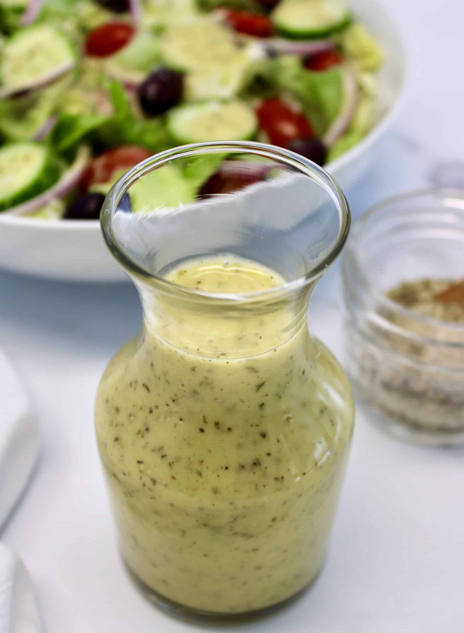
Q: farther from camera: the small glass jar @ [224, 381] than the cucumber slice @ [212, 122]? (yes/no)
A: No
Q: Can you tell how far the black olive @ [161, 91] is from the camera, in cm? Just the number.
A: 51
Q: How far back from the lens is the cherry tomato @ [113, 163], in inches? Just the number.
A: 19
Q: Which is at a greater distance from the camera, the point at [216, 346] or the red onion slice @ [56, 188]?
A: red onion slice @ [56, 188]
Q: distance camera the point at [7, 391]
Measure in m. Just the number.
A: 0.41
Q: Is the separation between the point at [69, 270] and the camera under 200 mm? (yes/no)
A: No
